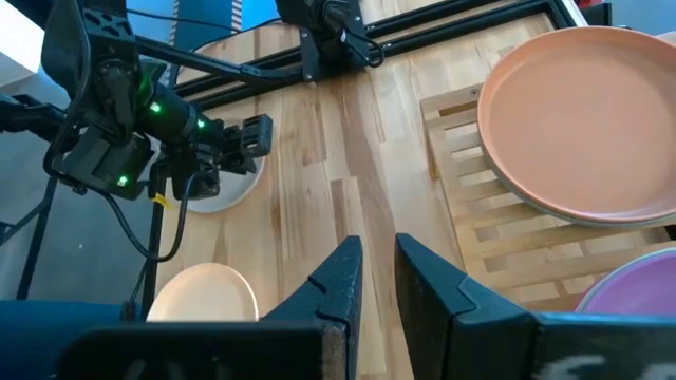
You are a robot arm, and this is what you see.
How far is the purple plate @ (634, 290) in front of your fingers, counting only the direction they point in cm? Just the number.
8.9
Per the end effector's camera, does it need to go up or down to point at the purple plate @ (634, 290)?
down
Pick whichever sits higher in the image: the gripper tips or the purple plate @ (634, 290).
the gripper tips
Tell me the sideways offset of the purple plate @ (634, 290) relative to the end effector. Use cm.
18.0 to the right
